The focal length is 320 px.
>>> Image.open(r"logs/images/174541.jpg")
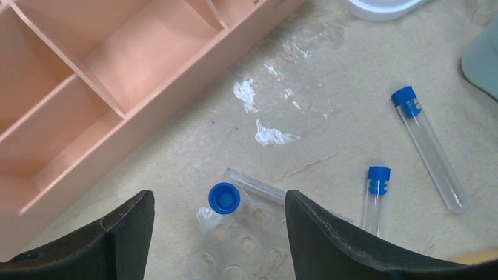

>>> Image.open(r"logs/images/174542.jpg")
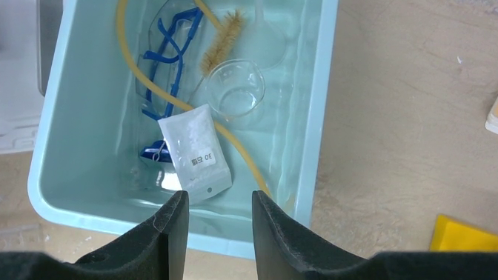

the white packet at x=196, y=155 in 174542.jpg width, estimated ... 5.4 cm
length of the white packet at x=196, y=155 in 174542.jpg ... 9.6 cm
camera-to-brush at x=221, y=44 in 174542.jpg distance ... 38.4 cm
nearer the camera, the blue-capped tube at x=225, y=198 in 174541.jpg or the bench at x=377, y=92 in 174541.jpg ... the blue-capped tube
